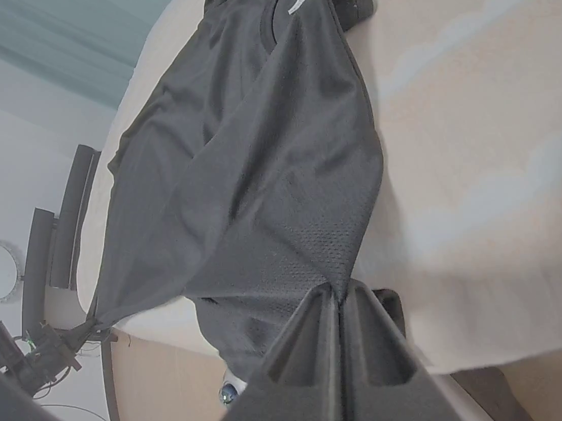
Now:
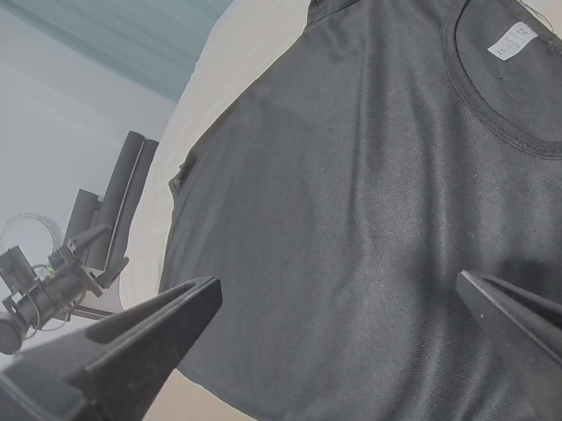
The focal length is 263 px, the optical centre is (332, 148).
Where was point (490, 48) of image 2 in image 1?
[289, 10]
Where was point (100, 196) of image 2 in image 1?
[56, 213]
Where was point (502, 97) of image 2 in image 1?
[285, 43]
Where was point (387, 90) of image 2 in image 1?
[231, 58]
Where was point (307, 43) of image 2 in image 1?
[198, 34]
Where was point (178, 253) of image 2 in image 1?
[111, 230]
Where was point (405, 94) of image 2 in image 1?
[238, 58]
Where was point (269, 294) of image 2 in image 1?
[157, 231]
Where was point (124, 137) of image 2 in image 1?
[73, 152]
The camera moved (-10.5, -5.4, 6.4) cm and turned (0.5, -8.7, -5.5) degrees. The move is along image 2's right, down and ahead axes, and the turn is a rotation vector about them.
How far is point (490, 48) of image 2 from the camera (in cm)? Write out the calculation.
Same point in image 1: (289, 10)
Lens distortion: too large to triangulate
Depth ≈ 16.2 cm
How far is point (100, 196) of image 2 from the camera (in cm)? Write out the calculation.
Same point in image 1: (56, 213)
Lens distortion: too large to triangulate
Depth ≈ 174.5 cm
